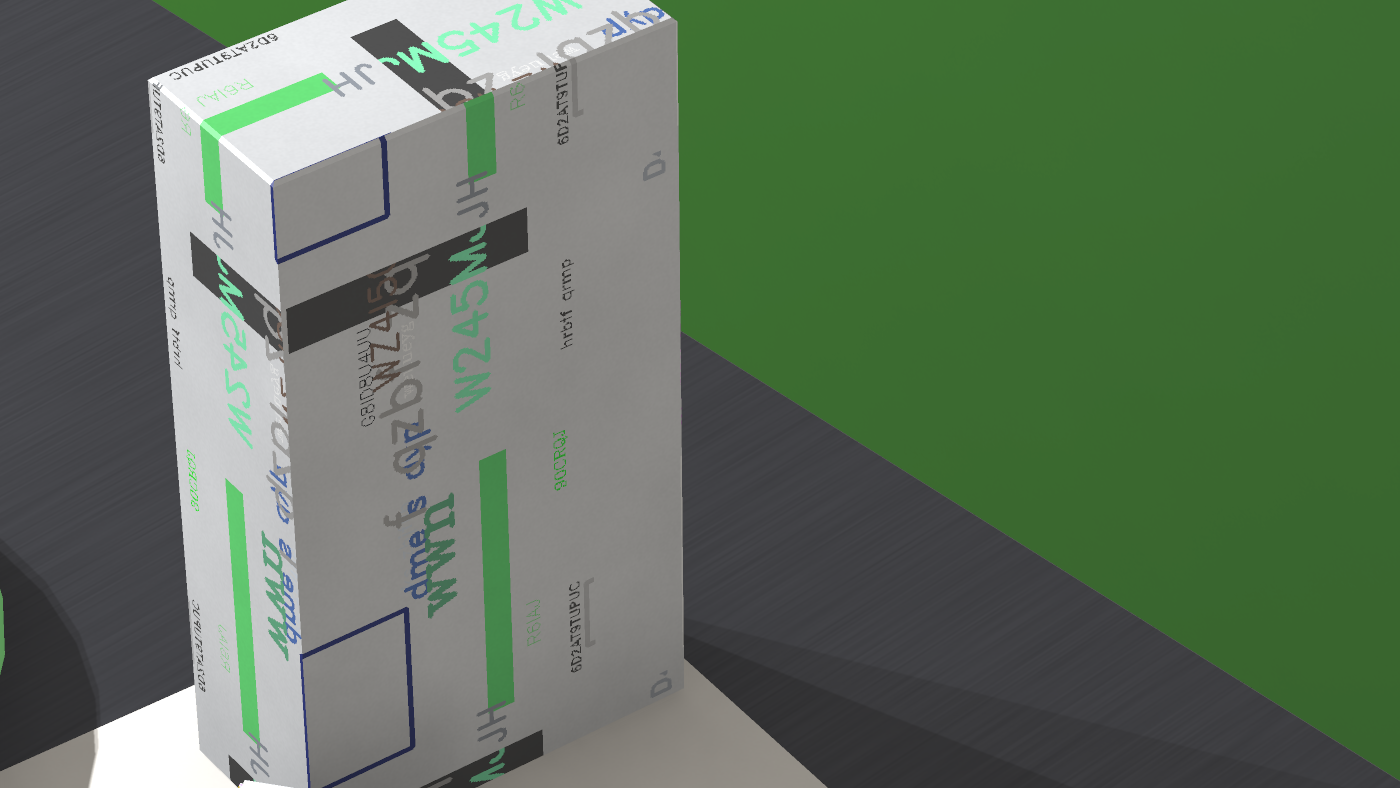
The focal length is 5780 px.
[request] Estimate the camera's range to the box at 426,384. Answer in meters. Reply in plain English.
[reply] 1.12 metres from the camera.
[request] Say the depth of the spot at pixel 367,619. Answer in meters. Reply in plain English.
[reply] Maybe 1.14 metres.
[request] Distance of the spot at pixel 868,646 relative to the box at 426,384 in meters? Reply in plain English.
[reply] About 0.15 metres.
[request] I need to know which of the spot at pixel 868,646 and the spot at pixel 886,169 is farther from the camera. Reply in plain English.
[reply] The spot at pixel 886,169 is deeper.
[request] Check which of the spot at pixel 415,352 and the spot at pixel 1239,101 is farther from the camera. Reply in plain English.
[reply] It would be the spot at pixel 1239,101.
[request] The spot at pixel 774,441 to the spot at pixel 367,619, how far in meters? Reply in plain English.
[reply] Around 0.17 metres.
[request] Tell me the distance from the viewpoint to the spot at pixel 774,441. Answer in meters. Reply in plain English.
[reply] It's 1.28 metres away.
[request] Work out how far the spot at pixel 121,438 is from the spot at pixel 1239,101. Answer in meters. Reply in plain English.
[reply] About 0.26 metres apart.
